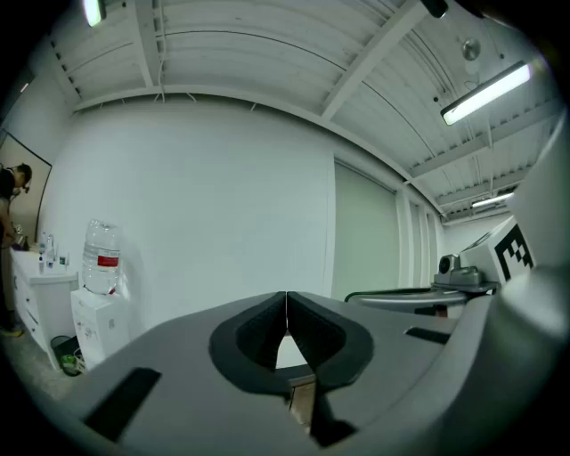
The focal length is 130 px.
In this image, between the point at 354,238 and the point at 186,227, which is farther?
the point at 354,238

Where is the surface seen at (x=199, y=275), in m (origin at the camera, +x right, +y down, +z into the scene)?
(-0.586, 0.324, 0.794)

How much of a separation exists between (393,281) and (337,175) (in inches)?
70.95

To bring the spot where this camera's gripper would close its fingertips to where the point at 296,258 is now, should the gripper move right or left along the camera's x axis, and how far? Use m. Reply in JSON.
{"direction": "right", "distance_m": 0.076}

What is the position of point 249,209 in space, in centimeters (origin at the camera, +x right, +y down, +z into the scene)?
(-26.7, -13.8, 98.4)

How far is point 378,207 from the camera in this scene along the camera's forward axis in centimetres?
177.3

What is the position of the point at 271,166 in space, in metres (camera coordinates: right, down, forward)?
(-0.123, -0.541, 1.105)

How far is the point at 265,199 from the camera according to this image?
103.8 centimetres

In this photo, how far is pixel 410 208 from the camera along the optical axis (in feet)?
6.230

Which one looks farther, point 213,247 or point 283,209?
point 283,209

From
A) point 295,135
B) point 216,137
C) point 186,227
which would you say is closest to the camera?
point 186,227

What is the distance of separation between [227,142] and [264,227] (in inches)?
32.86

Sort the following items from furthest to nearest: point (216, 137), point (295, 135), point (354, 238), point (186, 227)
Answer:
point (354, 238)
point (295, 135)
point (216, 137)
point (186, 227)

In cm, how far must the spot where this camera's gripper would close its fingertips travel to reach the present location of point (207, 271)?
92.2

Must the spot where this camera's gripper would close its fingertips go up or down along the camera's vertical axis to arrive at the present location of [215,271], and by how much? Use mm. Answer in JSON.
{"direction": "down", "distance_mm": 242}

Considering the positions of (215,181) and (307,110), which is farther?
(307,110)

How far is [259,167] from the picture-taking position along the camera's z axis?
1.069 meters

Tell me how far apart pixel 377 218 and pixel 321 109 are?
5.174 feet

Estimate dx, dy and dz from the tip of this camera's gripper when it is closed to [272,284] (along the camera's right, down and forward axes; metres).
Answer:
(-0.106, 0.363, 0.832)

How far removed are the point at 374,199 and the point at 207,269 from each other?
7.203 feet

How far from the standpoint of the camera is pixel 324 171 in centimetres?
129.6

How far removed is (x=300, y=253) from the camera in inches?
41.53

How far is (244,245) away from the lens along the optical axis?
3.047 feet

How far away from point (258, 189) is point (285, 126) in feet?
2.796

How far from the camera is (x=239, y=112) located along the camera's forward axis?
110.4cm

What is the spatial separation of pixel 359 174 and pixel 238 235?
1.836m

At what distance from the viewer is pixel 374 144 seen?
1446 mm
